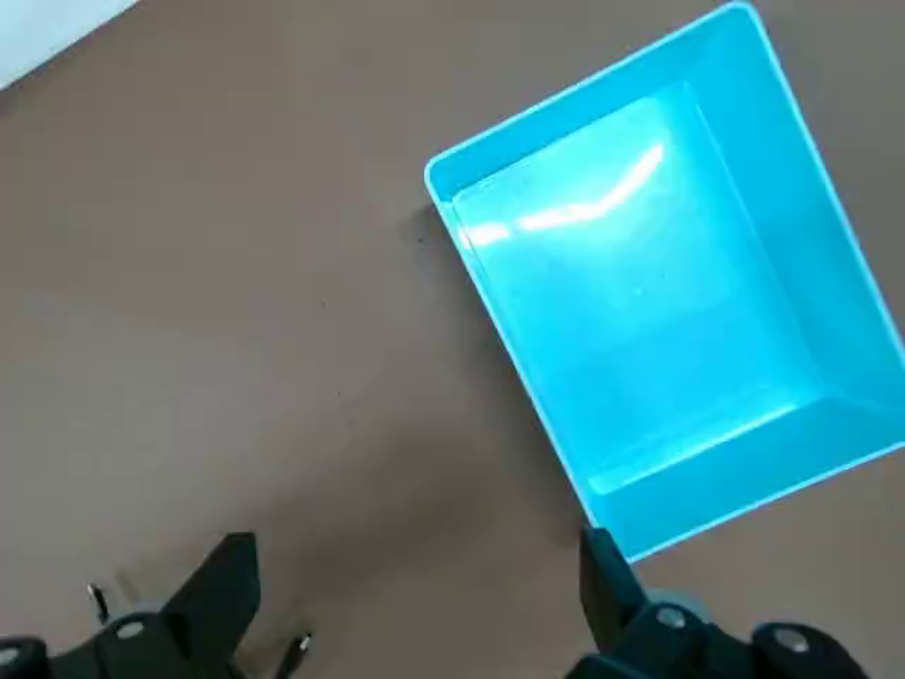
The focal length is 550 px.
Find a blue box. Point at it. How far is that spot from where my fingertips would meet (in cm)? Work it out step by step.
Where the fingertips would meet: pixel (424, 533), depth ≈ 15.6 cm
Blue box: pixel (665, 341), depth ≈ 47.2 cm
Ahead = object depth - fingertip depth = 47.2 - 15.6 = 31.6 cm
Right of the fingertips ≈ 19.1 cm
Down from the fingertips ≈ -5.5 cm
Straight-line distance = sqrt(ahead^2 + right^2 + down^2) = sqrt(31.6^2 + 19.1^2 + (-5.5)^2) = 37.3 cm
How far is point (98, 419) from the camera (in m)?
0.517
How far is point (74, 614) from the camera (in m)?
0.538
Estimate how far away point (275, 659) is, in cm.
52.8
